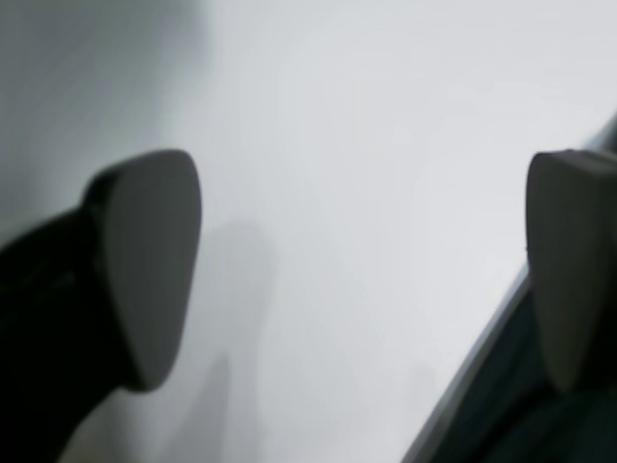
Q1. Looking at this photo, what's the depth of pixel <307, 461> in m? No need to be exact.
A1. 0.23 m

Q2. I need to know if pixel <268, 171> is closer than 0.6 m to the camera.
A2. Yep

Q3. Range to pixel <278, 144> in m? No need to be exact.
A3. 0.25 m

